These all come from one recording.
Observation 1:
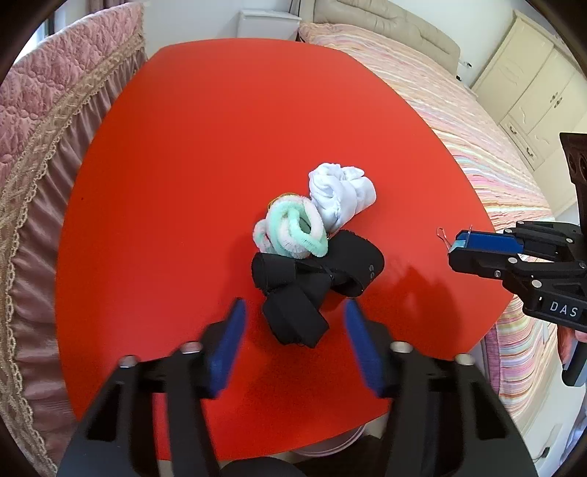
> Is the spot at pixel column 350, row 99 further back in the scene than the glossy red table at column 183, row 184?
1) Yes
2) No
1
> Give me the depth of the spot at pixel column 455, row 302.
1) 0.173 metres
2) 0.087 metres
1
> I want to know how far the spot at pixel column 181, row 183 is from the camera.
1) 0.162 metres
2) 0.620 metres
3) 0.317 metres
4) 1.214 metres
1
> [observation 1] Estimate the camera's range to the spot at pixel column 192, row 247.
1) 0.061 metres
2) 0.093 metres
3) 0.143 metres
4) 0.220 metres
3
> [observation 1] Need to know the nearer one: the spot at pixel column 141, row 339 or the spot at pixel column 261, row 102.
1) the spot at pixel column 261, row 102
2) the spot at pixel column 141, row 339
2
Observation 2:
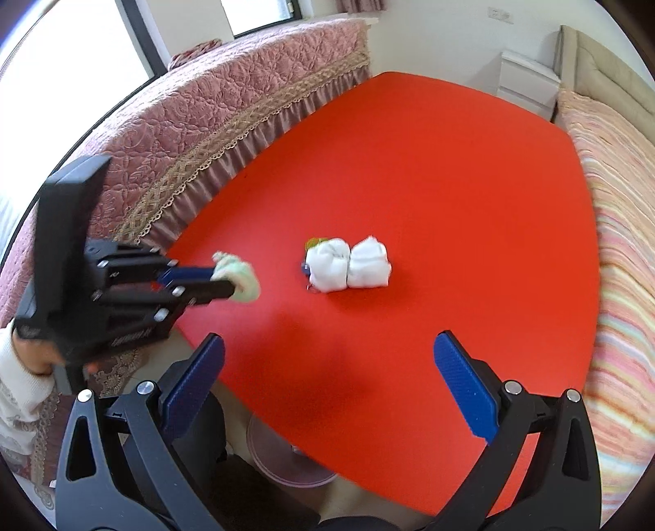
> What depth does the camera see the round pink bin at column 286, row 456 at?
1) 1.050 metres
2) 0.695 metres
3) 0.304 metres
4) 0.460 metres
4
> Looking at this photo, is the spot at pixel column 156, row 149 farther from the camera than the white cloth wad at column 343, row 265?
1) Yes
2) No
1
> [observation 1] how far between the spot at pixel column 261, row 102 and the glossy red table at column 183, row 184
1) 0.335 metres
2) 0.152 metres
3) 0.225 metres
2
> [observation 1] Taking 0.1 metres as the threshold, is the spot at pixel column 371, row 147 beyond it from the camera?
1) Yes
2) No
1
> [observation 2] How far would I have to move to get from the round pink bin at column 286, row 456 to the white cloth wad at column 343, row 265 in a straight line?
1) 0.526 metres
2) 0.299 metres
1
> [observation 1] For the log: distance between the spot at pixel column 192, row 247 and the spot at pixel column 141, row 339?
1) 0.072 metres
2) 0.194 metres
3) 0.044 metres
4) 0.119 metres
1
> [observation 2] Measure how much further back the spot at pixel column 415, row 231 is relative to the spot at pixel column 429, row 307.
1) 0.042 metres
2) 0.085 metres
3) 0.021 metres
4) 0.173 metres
1
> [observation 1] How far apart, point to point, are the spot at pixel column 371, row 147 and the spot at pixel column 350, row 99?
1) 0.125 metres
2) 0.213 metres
1
